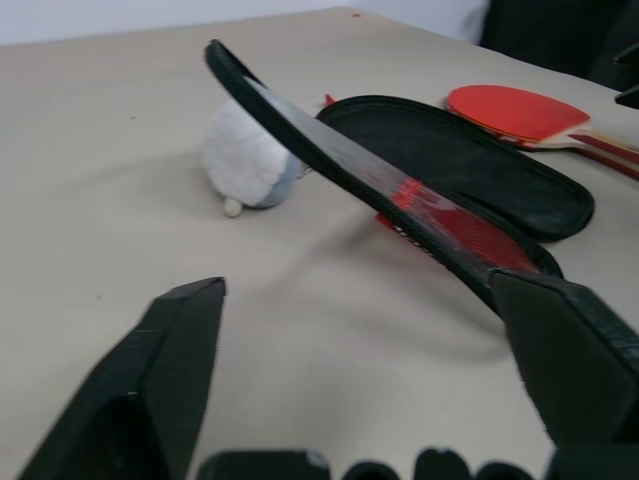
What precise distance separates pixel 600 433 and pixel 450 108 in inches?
15.54

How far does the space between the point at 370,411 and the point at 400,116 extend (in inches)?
11.54

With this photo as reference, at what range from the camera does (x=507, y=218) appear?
0.879 ft

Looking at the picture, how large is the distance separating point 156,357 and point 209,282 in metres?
0.03

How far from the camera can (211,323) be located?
9.2 cm

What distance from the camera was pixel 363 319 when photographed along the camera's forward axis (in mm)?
195

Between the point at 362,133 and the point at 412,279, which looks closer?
the point at 412,279

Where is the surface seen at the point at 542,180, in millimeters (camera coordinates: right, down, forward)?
(183, -51, 317)

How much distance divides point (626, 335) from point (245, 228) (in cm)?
20.2

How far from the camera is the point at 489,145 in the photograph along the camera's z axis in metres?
0.35

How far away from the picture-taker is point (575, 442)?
71 millimetres

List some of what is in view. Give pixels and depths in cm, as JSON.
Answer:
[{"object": "small grey-white plush charm", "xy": [251, 161], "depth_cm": 21.4}]

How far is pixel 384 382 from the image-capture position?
16.9cm

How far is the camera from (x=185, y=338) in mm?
75

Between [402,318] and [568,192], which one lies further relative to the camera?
[568,192]

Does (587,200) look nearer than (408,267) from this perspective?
No

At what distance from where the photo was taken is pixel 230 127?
211mm

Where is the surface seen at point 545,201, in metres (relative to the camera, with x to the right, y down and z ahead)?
(0.171, -0.032, 0.292)
